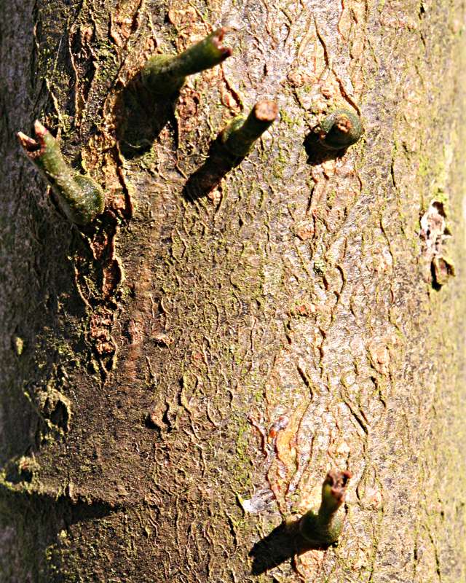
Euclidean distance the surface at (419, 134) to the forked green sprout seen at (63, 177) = 97 mm.
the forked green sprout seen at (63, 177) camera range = 255 mm.
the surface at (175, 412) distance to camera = 267 mm.
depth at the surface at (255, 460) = 267 mm.
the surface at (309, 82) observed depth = 266 mm.
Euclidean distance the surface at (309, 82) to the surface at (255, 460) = 94 mm.
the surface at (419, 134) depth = 287 mm.
